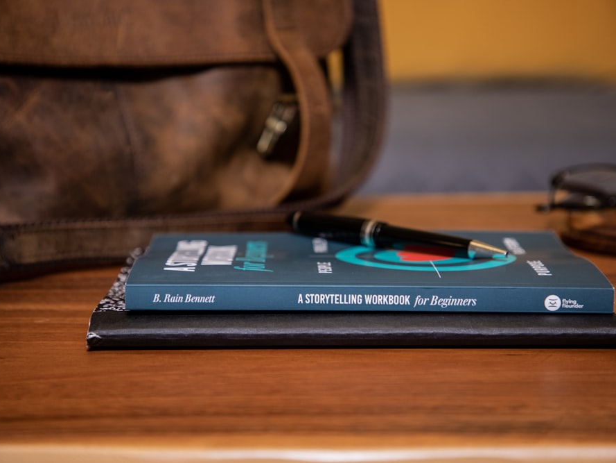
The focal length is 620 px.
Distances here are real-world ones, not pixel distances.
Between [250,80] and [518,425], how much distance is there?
1.27 ft

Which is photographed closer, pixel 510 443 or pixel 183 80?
pixel 510 443

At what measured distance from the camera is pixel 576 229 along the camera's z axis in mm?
503

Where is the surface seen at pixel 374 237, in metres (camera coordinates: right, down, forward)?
(0.04, 0.00, 0.40)

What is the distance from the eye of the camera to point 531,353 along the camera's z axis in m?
0.31

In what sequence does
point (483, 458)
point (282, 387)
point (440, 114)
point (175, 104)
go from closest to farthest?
point (483, 458), point (282, 387), point (175, 104), point (440, 114)

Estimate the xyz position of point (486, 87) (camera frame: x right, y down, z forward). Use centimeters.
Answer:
(34, -27, 118)

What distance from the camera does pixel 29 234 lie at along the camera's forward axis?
1.51 ft

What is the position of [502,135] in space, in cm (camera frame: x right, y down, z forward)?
(28, -14, 88)

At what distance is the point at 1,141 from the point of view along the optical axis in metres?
0.46

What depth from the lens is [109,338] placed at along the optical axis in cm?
31

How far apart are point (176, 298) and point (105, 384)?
0.18 feet

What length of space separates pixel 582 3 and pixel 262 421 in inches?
45.1

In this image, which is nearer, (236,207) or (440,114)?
(236,207)

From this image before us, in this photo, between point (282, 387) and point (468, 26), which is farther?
point (468, 26)

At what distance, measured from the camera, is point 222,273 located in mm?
337

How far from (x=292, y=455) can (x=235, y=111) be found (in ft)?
1.19

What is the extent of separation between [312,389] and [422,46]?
1016mm

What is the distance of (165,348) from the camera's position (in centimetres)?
32

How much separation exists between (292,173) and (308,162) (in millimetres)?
25

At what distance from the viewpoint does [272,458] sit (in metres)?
0.23

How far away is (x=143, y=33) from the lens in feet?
1.65

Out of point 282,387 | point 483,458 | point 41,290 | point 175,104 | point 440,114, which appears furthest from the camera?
point 440,114
